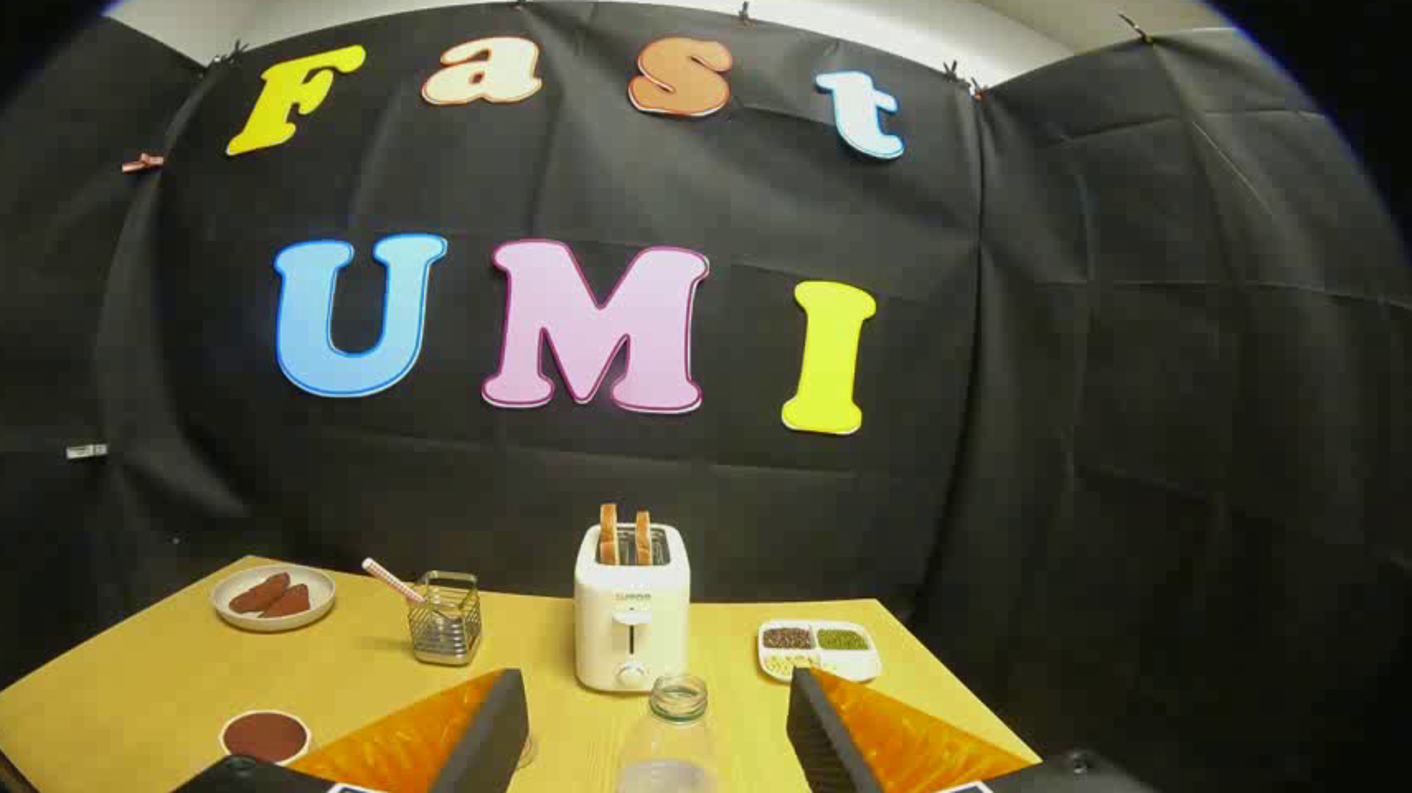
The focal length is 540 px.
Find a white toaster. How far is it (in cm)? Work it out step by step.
Pixel: (625, 597)
Opposite edges: (574, 608), (687, 608)
Apparent size = 687 - 574 = 113 px
True size ≈ 11.2 cm
Distance = focal length * true size / apparent size = 540 * 11.2 / 113 = 53.5 cm
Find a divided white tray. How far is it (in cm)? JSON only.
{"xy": [853, 663], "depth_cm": 57.7}
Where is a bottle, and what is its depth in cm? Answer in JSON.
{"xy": [670, 754], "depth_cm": 24.9}
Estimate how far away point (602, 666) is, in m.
0.52
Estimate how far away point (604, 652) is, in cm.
52.0
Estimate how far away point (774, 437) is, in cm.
87.1
